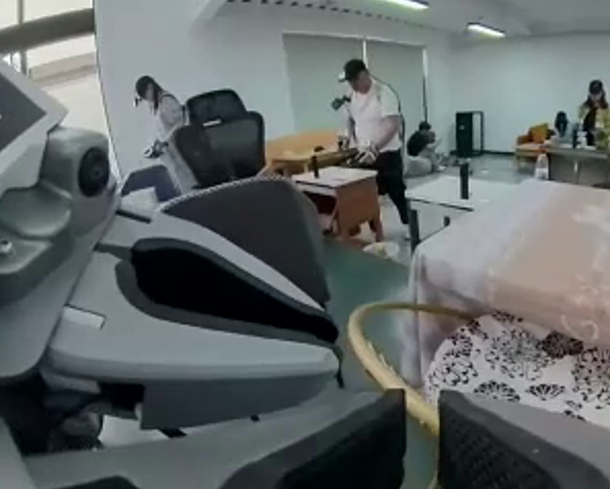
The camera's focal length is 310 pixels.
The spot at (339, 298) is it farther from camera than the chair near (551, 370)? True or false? True.
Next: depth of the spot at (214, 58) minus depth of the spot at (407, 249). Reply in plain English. It's 1.66 meters deeper.
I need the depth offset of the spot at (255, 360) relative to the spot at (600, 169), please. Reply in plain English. Approximately -2.02 meters.
